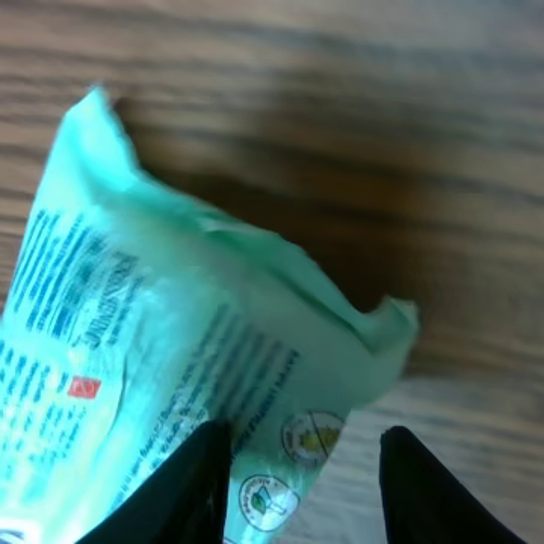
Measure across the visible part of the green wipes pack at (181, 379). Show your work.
Physical span ≈ 6.9 cm
Endpoints: (3, 314), (338, 438)
Span in pixels = √((338 − 3)² + (438 − 314)²) = 357 px
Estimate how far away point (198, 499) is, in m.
0.07
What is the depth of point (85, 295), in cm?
9.0
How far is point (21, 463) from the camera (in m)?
0.10
